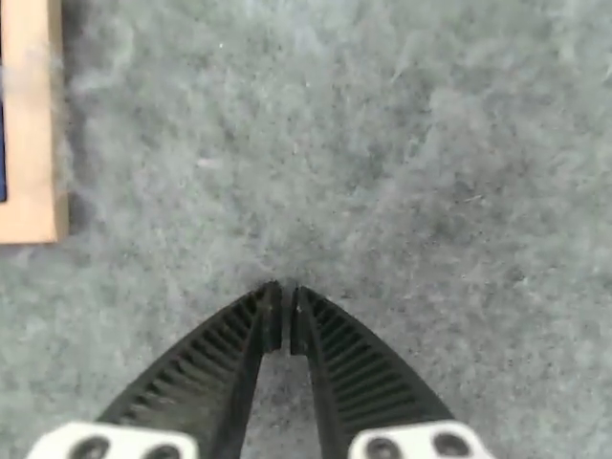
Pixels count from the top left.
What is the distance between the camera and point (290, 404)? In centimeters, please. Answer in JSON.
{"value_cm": 12.0}
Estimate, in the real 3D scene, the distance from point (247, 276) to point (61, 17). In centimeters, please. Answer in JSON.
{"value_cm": 8.1}
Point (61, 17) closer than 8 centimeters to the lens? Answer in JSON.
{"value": false}
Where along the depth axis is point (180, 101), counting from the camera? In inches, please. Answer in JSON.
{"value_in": 4.5}
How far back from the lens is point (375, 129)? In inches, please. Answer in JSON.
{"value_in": 4.8}
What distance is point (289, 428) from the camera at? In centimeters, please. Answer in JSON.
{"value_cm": 12.0}
